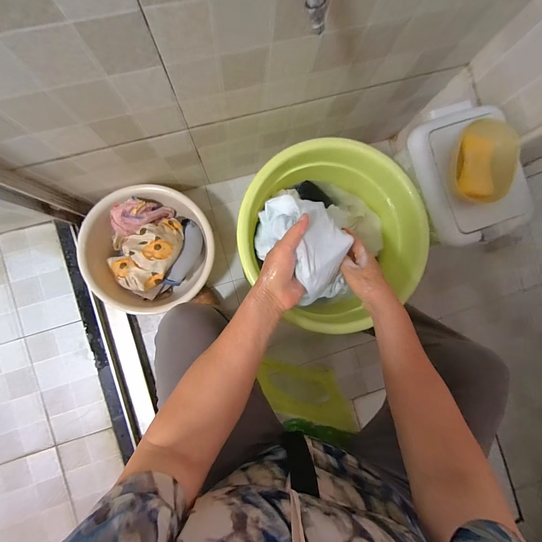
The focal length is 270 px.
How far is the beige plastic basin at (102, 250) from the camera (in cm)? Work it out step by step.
Edge pixels: (76, 249), (215, 249)
Physical size ≈ 36.7 cm
Size in pixels = 215 - 76 = 139 px
Distance from the camera = focal length · physical size / size in pixels = 270 · 36.7 / 139 = 71.3 cm
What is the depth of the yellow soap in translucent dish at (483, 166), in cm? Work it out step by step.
Edge pixels: (487, 118), (487, 203)
Physical size ≈ 15.1 cm
Size in pixels = 203 - 118 = 85 px
Distance from the camera = focal length · physical size / size in pixels = 270 · 15.1 / 85 = 48.0 cm
